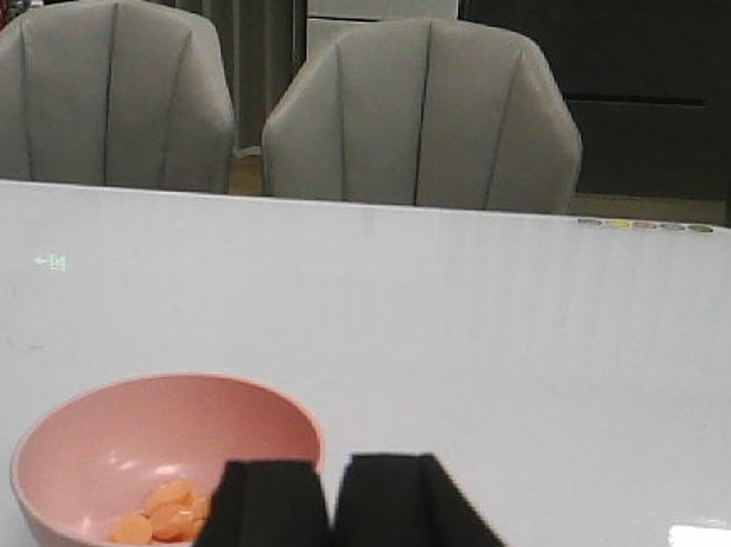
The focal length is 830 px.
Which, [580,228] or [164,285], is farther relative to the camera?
[580,228]

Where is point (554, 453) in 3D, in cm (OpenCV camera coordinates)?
(11.0, 10.5, 49.0)

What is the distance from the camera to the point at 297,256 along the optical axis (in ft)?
2.510

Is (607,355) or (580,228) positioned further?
(580,228)

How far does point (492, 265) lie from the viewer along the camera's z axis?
0.771m

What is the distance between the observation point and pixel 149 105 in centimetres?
138.3

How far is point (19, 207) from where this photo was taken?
2.786 ft

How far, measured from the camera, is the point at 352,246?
31.41 inches

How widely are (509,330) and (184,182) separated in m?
0.841

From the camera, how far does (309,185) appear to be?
4.276ft

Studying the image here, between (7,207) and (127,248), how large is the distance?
181 mm

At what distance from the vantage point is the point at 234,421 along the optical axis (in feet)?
1.402

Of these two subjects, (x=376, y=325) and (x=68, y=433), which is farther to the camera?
(x=376, y=325)

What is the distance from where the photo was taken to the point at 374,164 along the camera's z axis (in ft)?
4.466

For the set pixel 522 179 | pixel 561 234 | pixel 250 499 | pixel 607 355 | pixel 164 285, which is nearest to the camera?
pixel 250 499

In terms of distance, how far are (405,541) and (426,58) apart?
132.4 centimetres

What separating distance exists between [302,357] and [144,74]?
0.954 m

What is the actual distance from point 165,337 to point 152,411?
18.0cm

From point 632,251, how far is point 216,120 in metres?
0.715

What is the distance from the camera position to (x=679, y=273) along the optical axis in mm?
781

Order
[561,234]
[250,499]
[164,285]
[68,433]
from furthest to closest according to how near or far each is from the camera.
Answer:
1. [561,234]
2. [164,285]
3. [68,433]
4. [250,499]

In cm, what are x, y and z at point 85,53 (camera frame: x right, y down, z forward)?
(-47.6, -37.4, 139.5)

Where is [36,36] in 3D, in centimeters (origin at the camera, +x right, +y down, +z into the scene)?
(-55.0, -39.7, 137.2)
